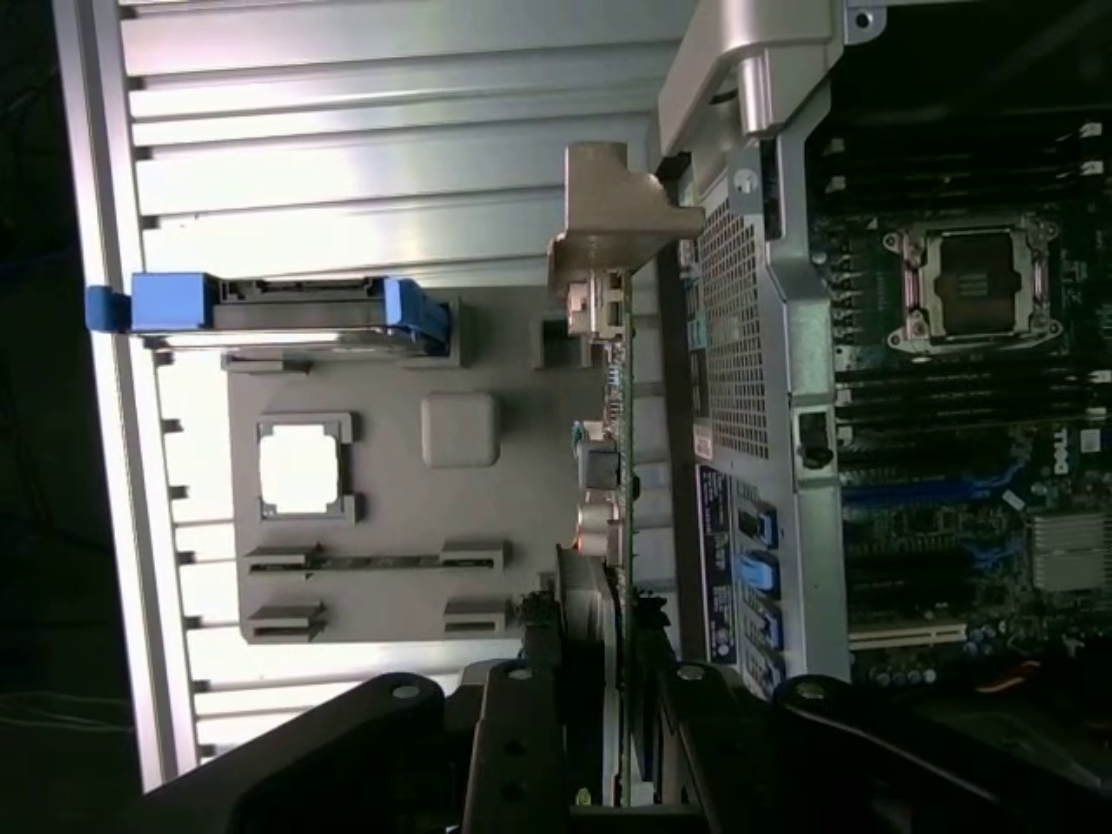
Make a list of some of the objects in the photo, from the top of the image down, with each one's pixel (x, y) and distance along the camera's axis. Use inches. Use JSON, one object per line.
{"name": "green computer motherboard", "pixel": [966, 270], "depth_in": 15.1}
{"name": "silver CPU processor", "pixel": [973, 282], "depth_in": 15.1}

